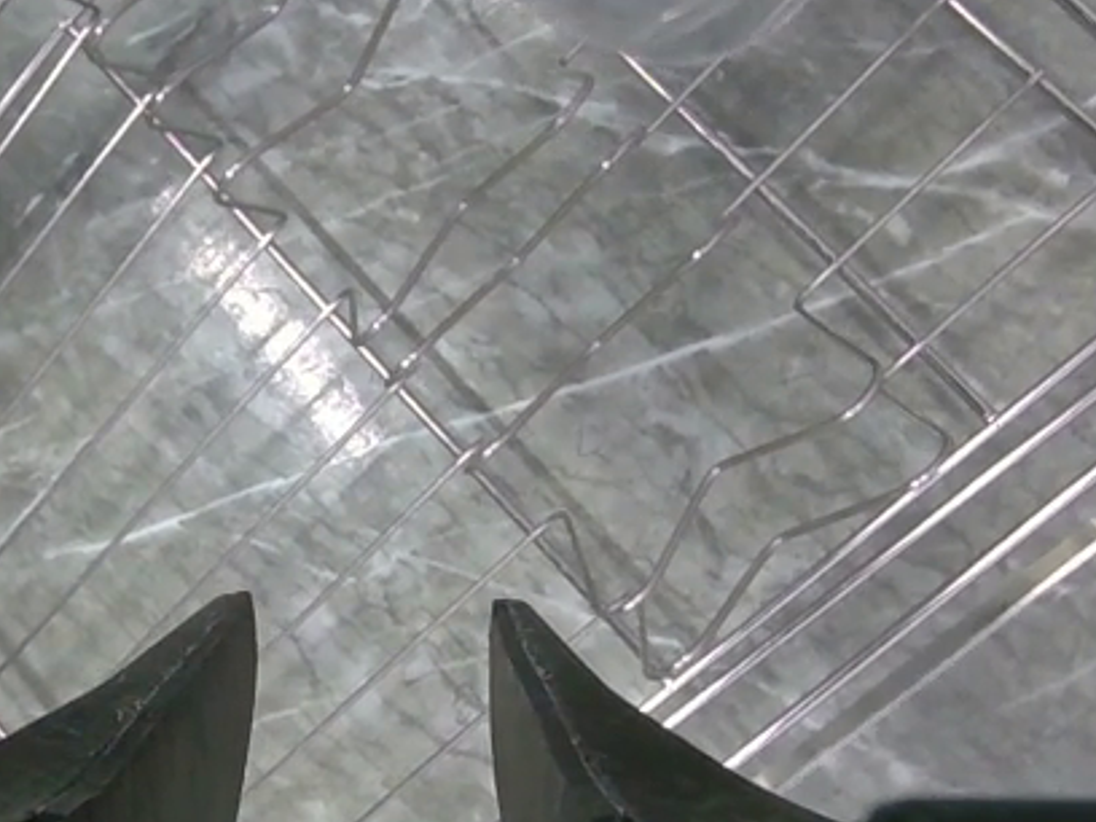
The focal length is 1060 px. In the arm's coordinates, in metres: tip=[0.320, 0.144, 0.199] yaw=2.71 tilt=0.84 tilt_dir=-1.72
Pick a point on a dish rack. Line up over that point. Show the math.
Dish rack: pixel (363, 302)
Where the gripper would land: (576, 507)
Offset right in the picture ≈ -0.068 m
Offset up in the picture ≈ 0.064 m
Picture right, in the arm's axes = (cos(yaw), sin(yaw)) = (cos(2.71), sin(2.71)) = (-0.908, 0.418)
Picture up, in the arm's axes = (-sin(yaw), cos(yaw)) = (-0.418, -0.908)
Move = offset right * picture right + offset up * picture up = -0.068 * (-0.908, 0.418) + 0.064 * (-0.418, -0.908) = (0.035, -0.087) m
New position = tip + move = (0.320, 0.144) + (0.035, -0.087) = (0.355, 0.057) m
Distance to move = sqrt(0.035^2 + (-0.087)^2) = 0.094 m
Lined up to begin with (within 0.02 m)? 0.094 >= 0.02, so no
